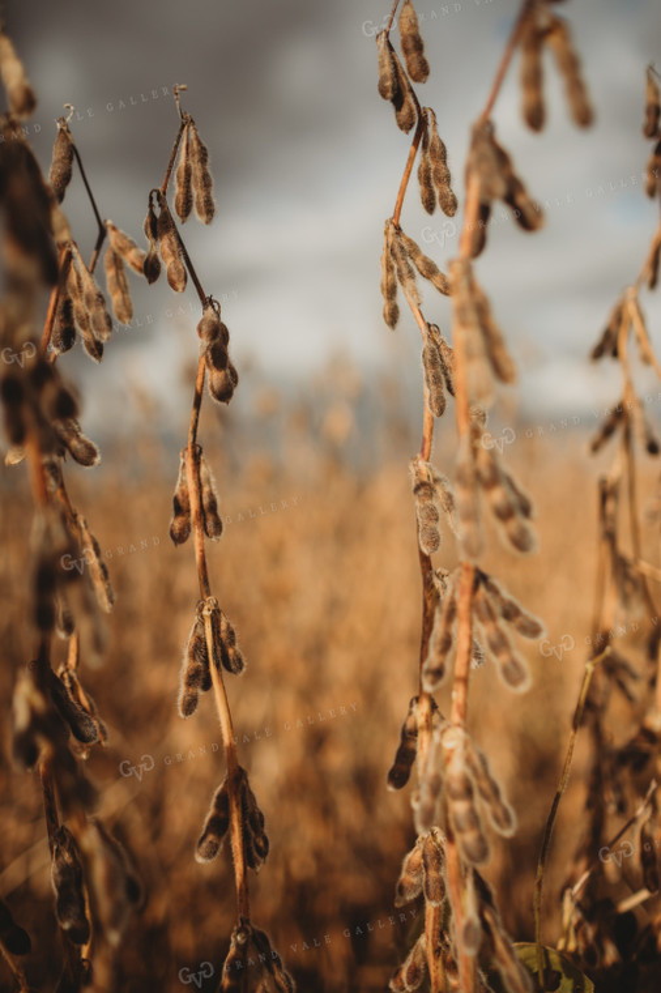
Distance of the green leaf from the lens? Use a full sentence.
The estimated depth of the green leaf from the camera is 45.3 cm.

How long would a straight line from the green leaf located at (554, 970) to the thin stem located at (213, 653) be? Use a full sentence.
Measured point to point, the green leaf located at (554, 970) and the thin stem located at (213, 653) are 21.2 cm apart.

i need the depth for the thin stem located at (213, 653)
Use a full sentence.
The estimated depth of the thin stem located at (213, 653) from the camera is 43.3 cm.

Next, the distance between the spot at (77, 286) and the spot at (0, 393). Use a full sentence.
Going straight from the spot at (77, 286) to the spot at (0, 393) covers 13.0 cm.

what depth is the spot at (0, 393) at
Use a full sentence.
The spot at (0, 393) lies at roughly 33.0 cm from the camera.

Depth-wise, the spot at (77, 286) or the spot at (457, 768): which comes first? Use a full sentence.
Out of the spot at (77, 286) and the spot at (457, 768), closest to the camera is the spot at (457, 768).

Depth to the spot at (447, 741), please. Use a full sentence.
From the look of it, the spot at (447, 741) is 36.4 cm from the camera.

